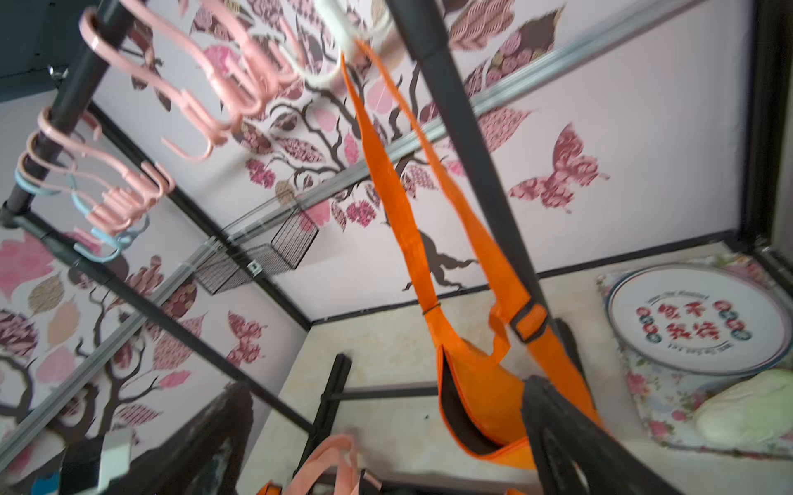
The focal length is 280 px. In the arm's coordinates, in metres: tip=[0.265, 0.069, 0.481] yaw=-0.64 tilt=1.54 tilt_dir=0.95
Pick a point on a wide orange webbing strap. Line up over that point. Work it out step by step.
Wide orange webbing strap: pixel (546, 349)
Going straight down, the gripper lands: below the picture
Offset right in the picture ≈ 0.061 m
Offset up in the picture ≈ 0.084 m
Picture right, in the arm's axes = (cos(yaw), sin(yaw)) = (cos(-0.64), sin(-0.64)) = (0.802, -0.597)
Picture up, in the arm's axes = (-sin(yaw), cos(yaw)) = (0.597, 0.802)
Move = offset right × picture right + offset up × picture up = 0.061 × (0.802, -0.597) + 0.084 × (0.597, 0.802) = (0.099, 0.031) m
Target = tip + move = (0.265, 0.069) + (0.099, 0.031) = (0.364, 0.100) m
Distance to move = √(0.099² + 0.031²) = 0.104 m
Lined up already (within 0.02 m)? 0.104 ≥ 0.02, so no
